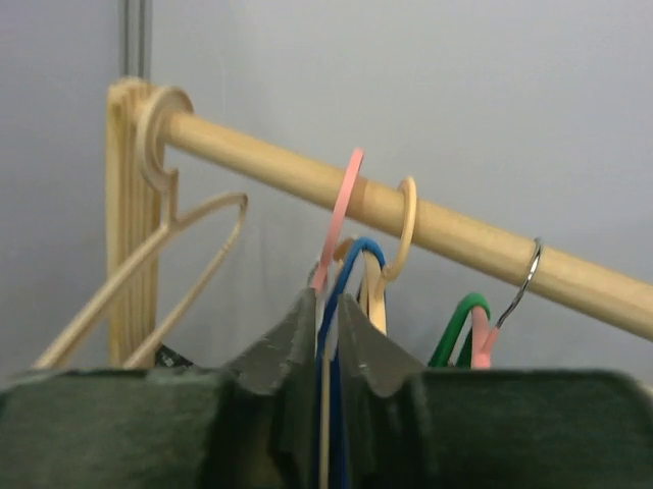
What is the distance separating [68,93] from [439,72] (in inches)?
19.71

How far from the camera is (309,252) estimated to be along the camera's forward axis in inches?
23.62

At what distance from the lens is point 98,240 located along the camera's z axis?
693 mm

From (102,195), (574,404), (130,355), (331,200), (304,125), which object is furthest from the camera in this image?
(102,195)

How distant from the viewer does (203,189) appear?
65.3 centimetres

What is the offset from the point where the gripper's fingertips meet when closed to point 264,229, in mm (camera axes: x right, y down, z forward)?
(-101, -49, 474)

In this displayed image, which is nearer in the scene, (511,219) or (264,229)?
(511,219)

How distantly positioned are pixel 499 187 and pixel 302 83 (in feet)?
0.912

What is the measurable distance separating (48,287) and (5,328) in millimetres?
80

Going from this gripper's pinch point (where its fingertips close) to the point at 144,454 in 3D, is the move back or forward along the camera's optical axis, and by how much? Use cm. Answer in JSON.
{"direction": "back", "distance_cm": 11.5}

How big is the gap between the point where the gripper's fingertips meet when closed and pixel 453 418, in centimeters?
11.2

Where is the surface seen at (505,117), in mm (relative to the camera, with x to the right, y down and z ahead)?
(189, -142, 429)

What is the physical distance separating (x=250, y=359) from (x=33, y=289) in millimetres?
701

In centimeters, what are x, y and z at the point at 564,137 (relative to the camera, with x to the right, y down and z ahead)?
(24.3, -11.7, 41.1)

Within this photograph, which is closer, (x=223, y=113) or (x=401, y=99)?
(x=401, y=99)

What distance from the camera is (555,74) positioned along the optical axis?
1.302 ft

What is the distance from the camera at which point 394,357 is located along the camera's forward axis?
8.6cm

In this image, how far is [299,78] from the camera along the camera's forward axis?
20.28 inches

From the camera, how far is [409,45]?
0.445 metres

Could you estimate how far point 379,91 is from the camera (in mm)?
477

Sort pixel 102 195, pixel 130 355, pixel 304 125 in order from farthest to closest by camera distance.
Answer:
pixel 102 195 > pixel 304 125 > pixel 130 355

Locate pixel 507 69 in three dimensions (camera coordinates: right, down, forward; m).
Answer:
(0.185, -0.187, 0.413)

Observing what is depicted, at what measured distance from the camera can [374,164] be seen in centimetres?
51.0

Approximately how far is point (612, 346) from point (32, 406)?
56.5 cm

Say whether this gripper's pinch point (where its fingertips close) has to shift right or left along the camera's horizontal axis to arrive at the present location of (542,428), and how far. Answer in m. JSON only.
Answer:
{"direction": "right", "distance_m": 0.018}

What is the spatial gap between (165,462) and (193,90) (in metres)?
0.642

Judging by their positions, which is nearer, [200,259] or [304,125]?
[304,125]
